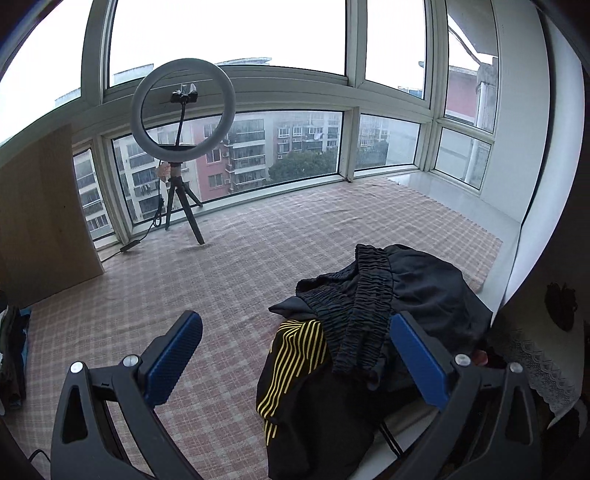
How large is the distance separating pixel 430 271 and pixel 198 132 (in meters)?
0.674

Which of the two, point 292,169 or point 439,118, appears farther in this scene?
point 439,118

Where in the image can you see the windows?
(288, 148)

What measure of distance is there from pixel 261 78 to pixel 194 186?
394 mm

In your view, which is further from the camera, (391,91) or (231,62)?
(391,91)

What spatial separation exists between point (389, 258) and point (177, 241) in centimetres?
53.0

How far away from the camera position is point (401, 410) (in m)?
0.222

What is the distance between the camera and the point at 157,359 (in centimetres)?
6.7

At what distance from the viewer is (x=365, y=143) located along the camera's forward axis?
3.170 ft

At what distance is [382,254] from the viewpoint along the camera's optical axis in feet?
1.053

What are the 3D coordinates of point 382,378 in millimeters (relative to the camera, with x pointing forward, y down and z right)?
(205, 143, 97)

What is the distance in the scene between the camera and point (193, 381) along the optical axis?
27.9 centimetres

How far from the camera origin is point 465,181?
108.5 cm

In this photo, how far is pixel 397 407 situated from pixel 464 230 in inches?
27.80

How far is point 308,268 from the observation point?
0.500 meters

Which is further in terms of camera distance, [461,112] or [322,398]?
[461,112]

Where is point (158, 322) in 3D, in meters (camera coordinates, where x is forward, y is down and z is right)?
(0.359, 0.145, -0.258)

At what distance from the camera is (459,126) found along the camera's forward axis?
0.954 meters
